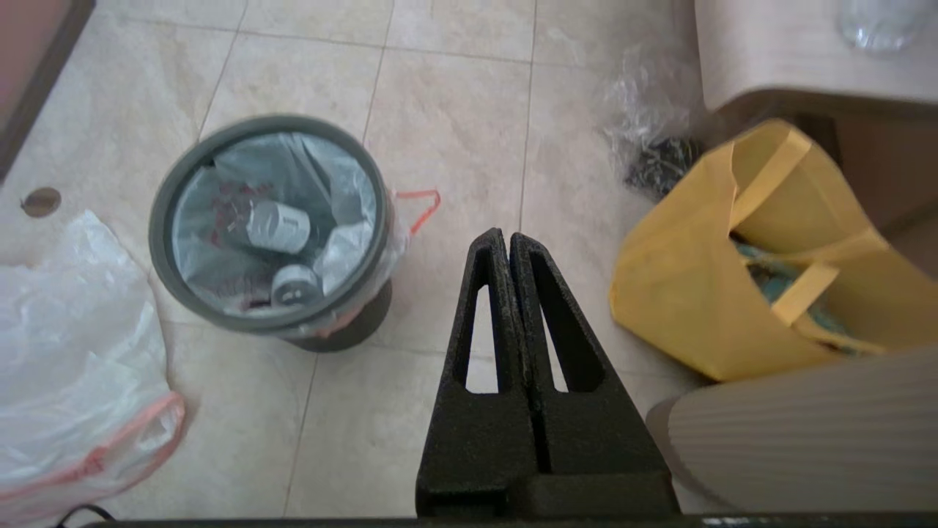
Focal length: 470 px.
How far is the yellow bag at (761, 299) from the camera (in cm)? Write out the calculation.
Physical size ≈ 28.2 cm
Opposite edges: (686, 364), (863, 212)
Size in the image = √((863 - 686)² + (364 - 212)²) = 233 px
Distance = focal length · physical size / size in the image = 470 · 28.2 / 233 = 56.9 cm
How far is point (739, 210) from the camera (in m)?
0.54
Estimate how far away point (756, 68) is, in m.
0.48
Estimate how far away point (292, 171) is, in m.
0.62
